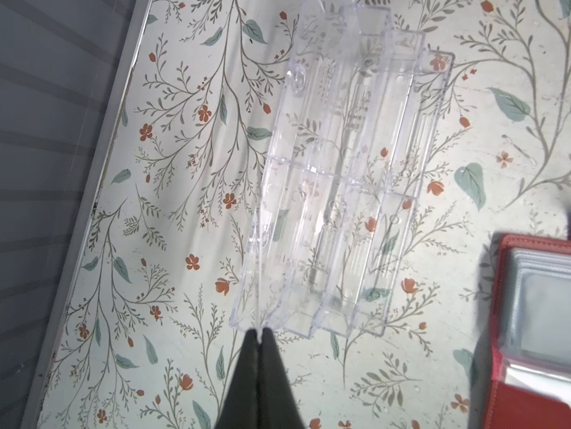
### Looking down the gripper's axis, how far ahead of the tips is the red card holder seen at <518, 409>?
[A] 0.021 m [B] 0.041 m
B

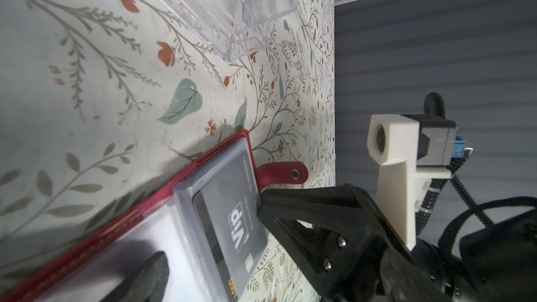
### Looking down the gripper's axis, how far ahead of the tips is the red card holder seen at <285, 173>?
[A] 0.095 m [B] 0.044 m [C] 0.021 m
A

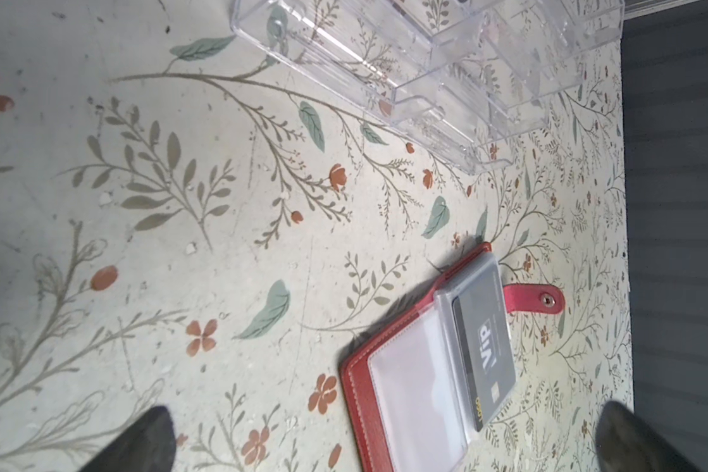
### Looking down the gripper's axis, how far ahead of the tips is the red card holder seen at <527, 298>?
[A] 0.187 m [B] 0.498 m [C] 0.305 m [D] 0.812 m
A

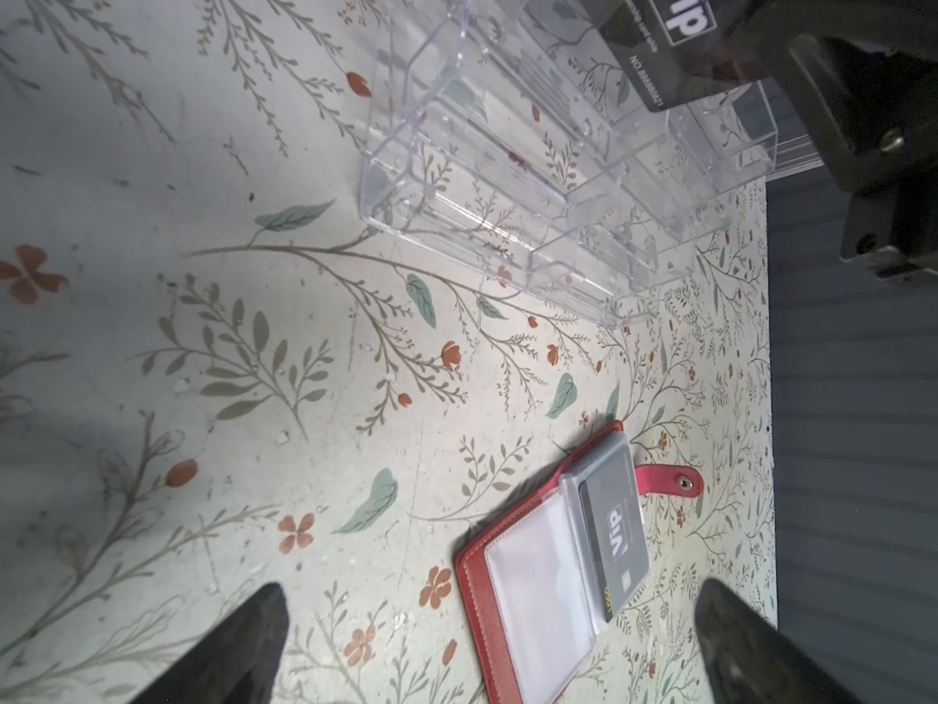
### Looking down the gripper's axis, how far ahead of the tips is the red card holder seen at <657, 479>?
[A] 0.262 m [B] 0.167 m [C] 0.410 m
B

